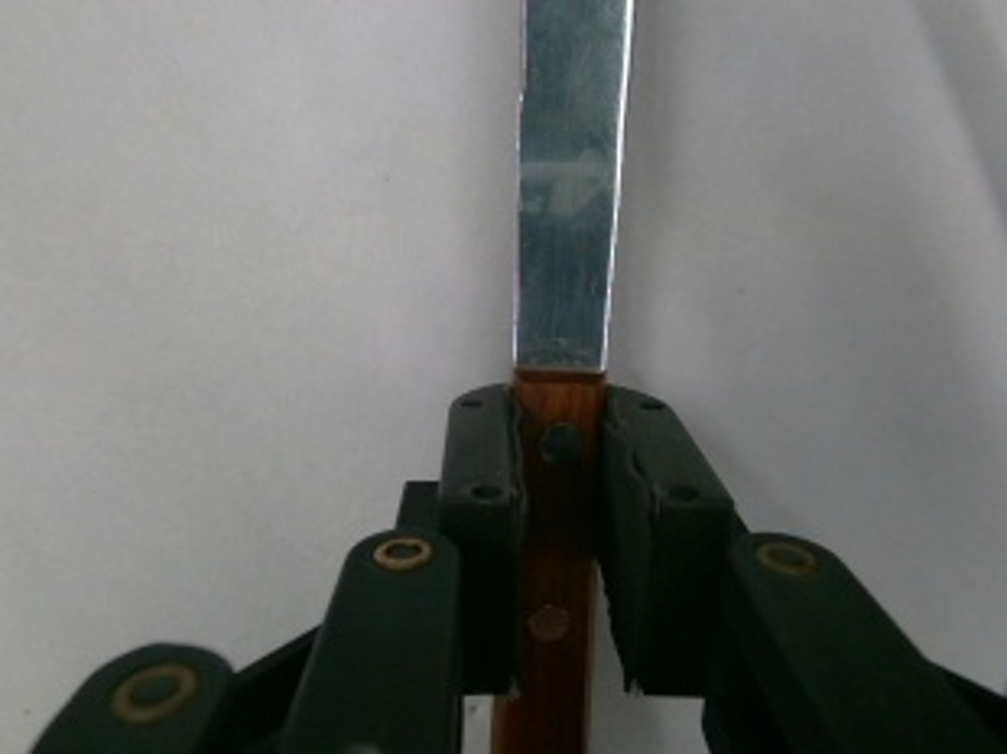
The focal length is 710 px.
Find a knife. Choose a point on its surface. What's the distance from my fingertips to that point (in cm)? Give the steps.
Where the fingertips would meet: pixel (539, 431), depth ≈ 11.2 cm
Knife: pixel (576, 225), depth ≈ 8.6 cm
Forward = object depth - fingertip depth = 8.6 - 11.2 = -2.6 cm
Right of the fingertips ≈ 0.2 cm
Down from the fingertips ≈ -2.7 cm
Straight-line distance = √(forward² + right² + down²) = √((-2.6)² + 0.2² + (-2.7)²) = 3.8 cm
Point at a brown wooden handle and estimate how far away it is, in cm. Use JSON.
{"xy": [537, 716], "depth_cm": 9.2}
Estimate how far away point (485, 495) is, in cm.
7.3
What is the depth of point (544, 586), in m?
0.091
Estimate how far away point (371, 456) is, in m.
0.115
